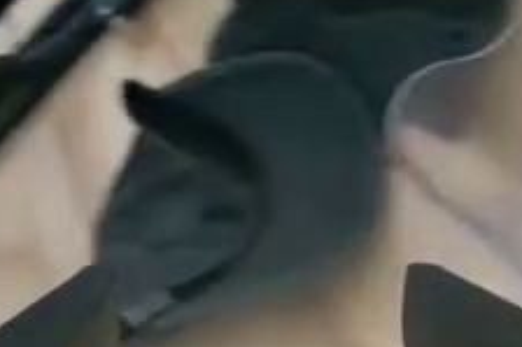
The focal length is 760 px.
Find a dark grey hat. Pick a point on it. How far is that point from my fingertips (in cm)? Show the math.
Where the fingertips would meet: at (269, 296), depth ≈ 10.9 cm
Dark grey hat: at (245, 194), depth ≈ 47.7 cm
Forward = object depth - fingertip depth = 47.7 - 10.9 = 36.8 cm
Right of the fingertips ≈ 2.1 cm
Down from the fingertips ≈ -0.2 cm
Distance = √(forward² + right² + down²) = √(36.8² + 2.1² + (-0.2)²) = 36.9 cm
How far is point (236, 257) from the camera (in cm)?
45.5
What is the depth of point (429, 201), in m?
0.408
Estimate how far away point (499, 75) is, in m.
0.411
